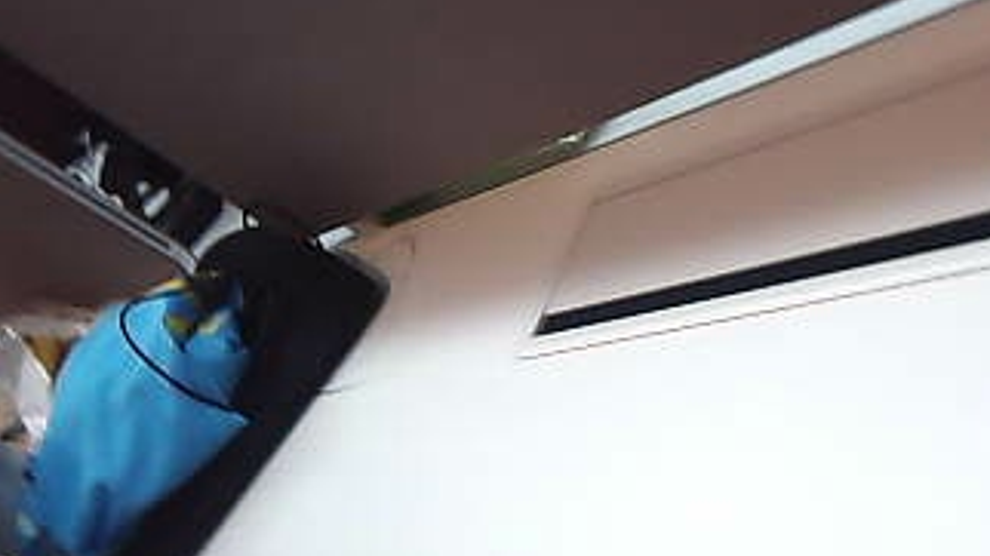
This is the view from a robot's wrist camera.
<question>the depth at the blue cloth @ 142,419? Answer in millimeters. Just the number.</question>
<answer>946</answer>
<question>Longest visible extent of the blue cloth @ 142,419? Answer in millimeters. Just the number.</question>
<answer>215</answer>
